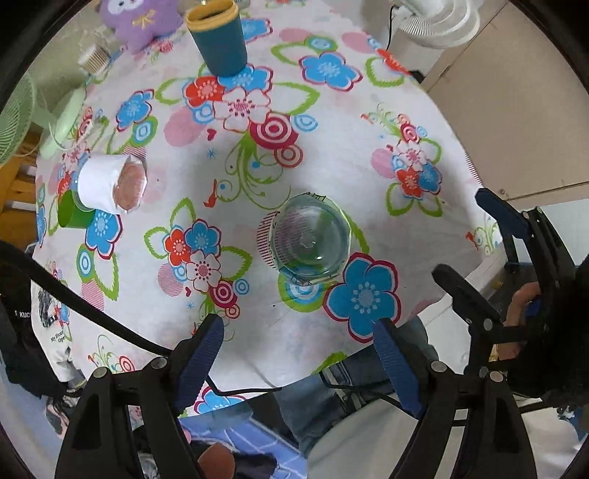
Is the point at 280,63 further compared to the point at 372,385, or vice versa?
the point at 372,385

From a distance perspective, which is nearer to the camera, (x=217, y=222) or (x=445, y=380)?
(x=445, y=380)

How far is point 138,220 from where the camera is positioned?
22.0 cm

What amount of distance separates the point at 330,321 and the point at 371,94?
10.98 inches

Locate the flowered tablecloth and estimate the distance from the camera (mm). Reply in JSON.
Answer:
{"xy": [331, 147], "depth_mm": 222}

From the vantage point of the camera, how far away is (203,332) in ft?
0.309

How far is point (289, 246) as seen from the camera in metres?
0.155

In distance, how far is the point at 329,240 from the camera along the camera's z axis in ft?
0.510

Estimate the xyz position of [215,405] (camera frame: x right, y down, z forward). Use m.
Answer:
(-0.101, 0.186, 0.226)

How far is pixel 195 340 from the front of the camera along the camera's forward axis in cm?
8.7

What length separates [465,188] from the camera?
0.227m

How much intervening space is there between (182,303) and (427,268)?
27.7 cm

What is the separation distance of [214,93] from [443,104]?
51.27 inches

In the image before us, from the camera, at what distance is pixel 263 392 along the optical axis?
0.226 m

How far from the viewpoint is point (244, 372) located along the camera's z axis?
0.226 meters

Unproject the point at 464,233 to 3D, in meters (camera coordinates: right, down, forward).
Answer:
(0.212, -0.029, 0.228)

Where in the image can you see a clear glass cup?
(310, 238)

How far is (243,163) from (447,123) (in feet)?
0.929

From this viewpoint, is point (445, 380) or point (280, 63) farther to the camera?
point (280, 63)
